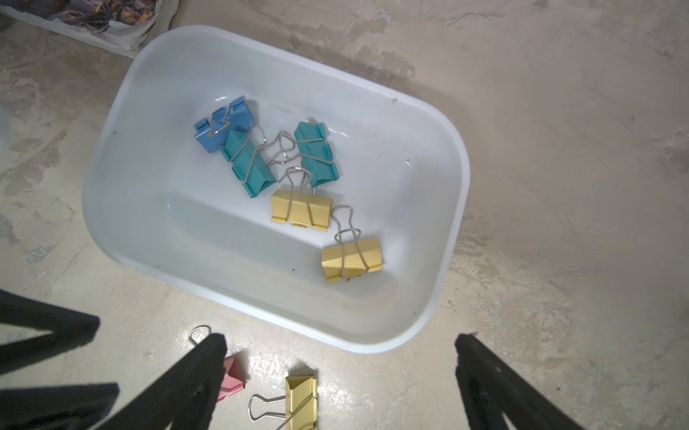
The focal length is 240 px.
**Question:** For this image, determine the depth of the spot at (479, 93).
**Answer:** 24.2 centimetres

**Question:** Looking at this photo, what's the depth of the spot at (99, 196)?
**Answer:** 16.4 centimetres

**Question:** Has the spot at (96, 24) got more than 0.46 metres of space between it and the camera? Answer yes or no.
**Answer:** no

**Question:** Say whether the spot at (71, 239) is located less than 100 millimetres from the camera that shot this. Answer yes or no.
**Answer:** no

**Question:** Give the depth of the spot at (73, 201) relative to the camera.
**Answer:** 23.1 centimetres

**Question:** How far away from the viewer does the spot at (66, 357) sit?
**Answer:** 21.6 centimetres

